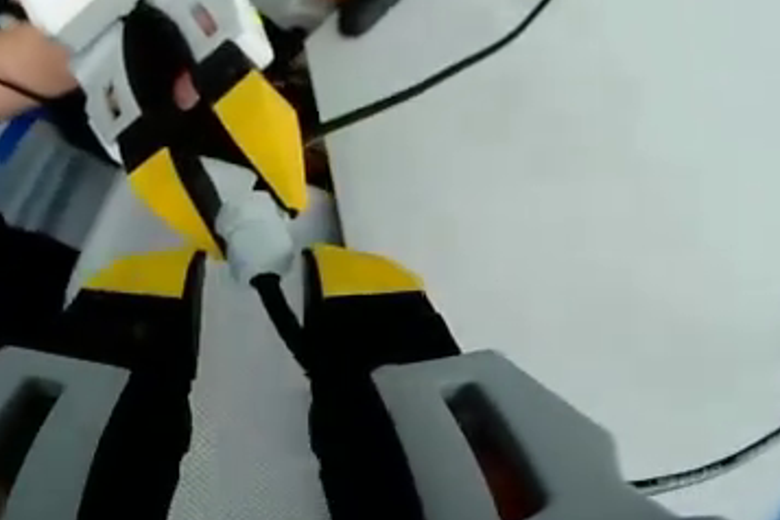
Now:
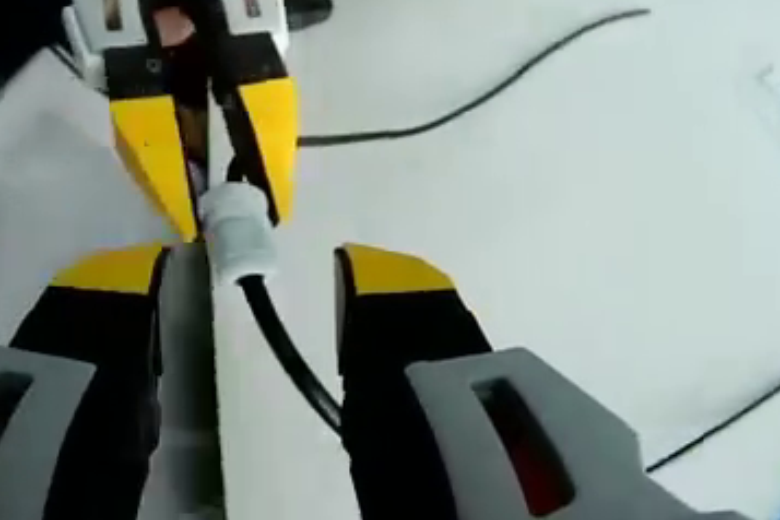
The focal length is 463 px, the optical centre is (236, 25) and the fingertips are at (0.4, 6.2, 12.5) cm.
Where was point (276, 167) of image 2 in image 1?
[270, 163]
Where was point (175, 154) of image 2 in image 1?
[180, 191]
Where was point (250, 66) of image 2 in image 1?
[218, 81]
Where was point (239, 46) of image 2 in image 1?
[205, 70]
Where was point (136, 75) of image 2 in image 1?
[137, 144]
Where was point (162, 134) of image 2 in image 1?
[166, 181]
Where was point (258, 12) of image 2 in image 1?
[216, 27]
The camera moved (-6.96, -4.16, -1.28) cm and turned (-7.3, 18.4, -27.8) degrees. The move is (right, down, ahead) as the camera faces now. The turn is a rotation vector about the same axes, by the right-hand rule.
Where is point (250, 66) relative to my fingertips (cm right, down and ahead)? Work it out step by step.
Match in image 1: (218, 81)
Lens distortion: small
Without the rotation = (218, 81) rotated by (7.3, -18.4, 27.8) degrees = (56, -28)
Parallax in x = 56 - 250 = -194 px
Pixels from centre = 56 - 236 = -180 px
Depth = (focal length · move right - pixels from centre · move ahead) / parallax = (463 · (-6.96) - (-180) · (-1.28)) / (-194) = (-3222.48 - 230.4) / (-194) = -3452.88 / (-194) = 17.8 cm
Right of the camera = (x - centre x) · depth / focal length = (250 - 236) · 17.8 / 463 = 0.5 cm
Down from the camera = (y - centre y) · depth / focal length = (66 - 25) · 17.8 / 463 = 1.6 cm
From the fingertips = (right, down, depth) - fingertips = (0.5, 1.6, 17.8) - (0.4, 6.2, 12.5) = (0.1, -4.6, 5.3) cm
Between the fingers? no
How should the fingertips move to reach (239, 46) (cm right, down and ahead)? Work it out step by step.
Match in image 1: (205, 70)
Lens distortion: small
Without the rotation = (205, 70) rotated by (7.3, -18.4, 27.8) degrees = (48, -45)
Parallax in x = 48 - 239 = -191 px
Pixels from centre = 48 - 236 = -188 px
Depth = (focal length · move right - pixels from centre · move ahead) / parallax = (463 · (-6.96) - (-188) · (-1.28)) / (-191) = (-3222.48 - 240.64) / (-191) = -3463.12 / (-191) = 18.1 cm
Right of the camera = (x - centre x) · depth / focal length = (239 - 236) · 18.1 / 463 = 0.1 cm
Down from the camera = (y - centre y) · depth / focal length = (46 - 25) · 18.1 / 463 = 0.8 cm
From the fingertips = (right, down, depth) - fingertips = (0.1, 0.8, 18.1) - (0.4, 6.2, 12.5) = (-0.3, -5.4, 5.6) cm
Between the fingers? no
